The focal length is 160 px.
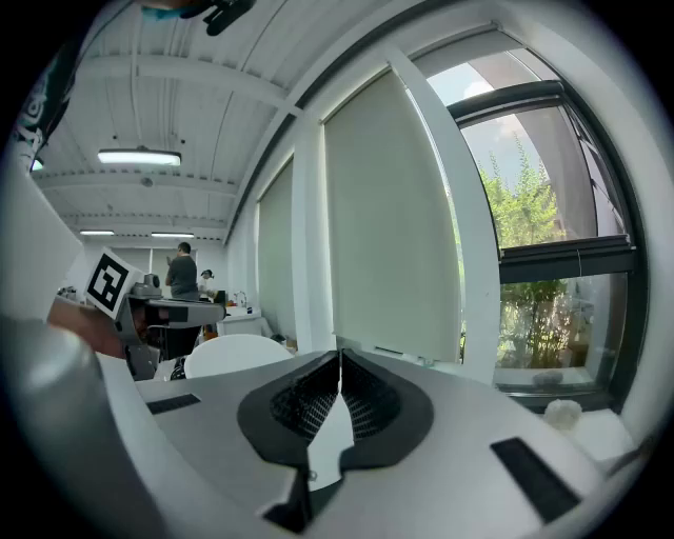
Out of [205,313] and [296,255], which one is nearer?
[205,313]

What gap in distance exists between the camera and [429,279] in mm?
632

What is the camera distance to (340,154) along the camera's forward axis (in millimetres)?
1024

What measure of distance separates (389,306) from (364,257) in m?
0.304

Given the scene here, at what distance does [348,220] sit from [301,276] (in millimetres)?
487

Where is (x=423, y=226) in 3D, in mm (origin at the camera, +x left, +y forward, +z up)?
(-386, 642, 197)

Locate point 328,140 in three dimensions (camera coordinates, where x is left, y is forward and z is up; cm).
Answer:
(7.4, 113.0, 111.2)

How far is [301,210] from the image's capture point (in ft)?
3.593

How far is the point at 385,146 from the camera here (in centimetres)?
75.1

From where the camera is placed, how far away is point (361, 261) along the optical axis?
91.1 centimetres

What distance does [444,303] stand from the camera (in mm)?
580

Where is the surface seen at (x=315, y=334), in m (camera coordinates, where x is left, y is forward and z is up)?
(0.144, 1.029, -0.427)

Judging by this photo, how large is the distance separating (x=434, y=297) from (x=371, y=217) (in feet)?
1.730

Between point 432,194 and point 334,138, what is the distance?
0.981 metres

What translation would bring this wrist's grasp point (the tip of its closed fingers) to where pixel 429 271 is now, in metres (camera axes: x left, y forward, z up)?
(-0.406, 0.525, 0.054)

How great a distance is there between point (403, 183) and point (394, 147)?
0.786ft

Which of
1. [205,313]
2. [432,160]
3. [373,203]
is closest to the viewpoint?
[205,313]

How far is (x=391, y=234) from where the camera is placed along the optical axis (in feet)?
2.520

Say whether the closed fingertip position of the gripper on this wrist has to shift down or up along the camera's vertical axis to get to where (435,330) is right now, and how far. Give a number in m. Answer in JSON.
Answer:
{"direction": "down", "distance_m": 0.203}

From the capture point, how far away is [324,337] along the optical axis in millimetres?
1069

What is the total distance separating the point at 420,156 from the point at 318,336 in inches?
47.55

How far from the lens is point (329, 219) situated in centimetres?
112.6

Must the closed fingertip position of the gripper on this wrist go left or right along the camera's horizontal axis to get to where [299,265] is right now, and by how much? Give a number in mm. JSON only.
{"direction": "left", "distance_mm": 255}

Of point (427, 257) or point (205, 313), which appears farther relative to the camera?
point (427, 257)

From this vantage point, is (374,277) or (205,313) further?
(374,277)

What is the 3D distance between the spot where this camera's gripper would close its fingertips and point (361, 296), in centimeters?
82.7

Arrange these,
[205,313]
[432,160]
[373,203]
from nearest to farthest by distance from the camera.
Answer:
1. [205,313]
2. [432,160]
3. [373,203]
